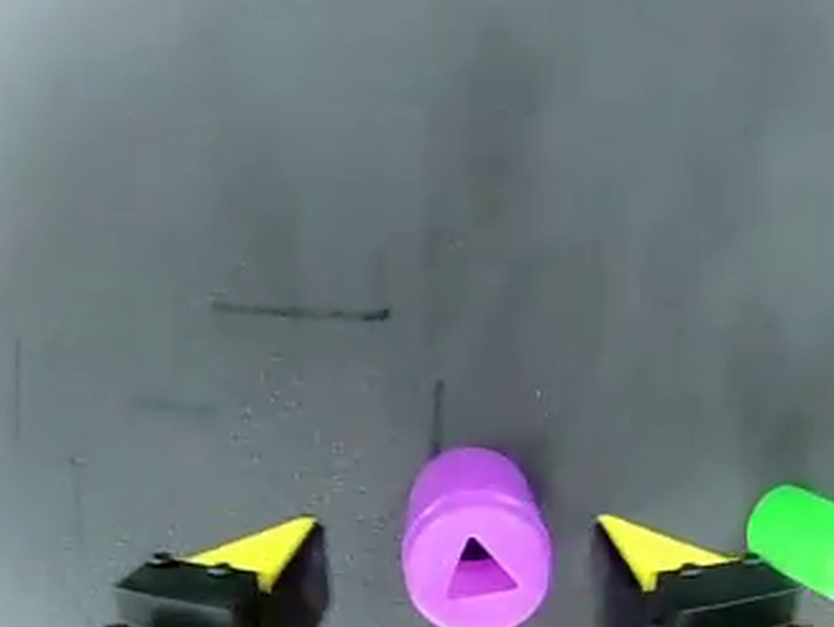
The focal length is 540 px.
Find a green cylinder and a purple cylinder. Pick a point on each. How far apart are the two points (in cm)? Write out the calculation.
Green cylinder: pixel (832, 548), depth ≈ 11.3 cm
Purple cylinder: pixel (474, 531), depth ≈ 10.0 cm
Gap in the image plane ≈ 9.7 cm
Depth gap = 11.3 − 10.0 = 1.3 cm
Distance = √(gap in the image plane² + depth gap²) = √(9.7² + 1.3²) = 9.8 cm
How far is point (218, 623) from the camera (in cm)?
6.4
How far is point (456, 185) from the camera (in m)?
0.152
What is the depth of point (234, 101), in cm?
15.2
